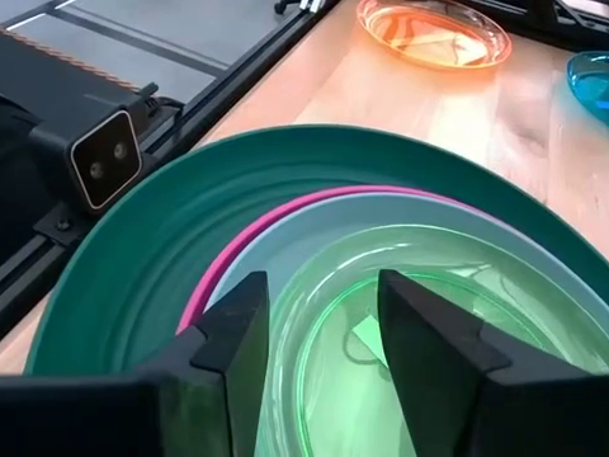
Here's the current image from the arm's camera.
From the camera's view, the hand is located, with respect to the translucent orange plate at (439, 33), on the left.
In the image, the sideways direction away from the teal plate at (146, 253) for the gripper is right.
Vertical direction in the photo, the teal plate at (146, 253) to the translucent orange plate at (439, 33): up.
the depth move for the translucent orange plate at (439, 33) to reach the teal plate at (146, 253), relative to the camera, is closer
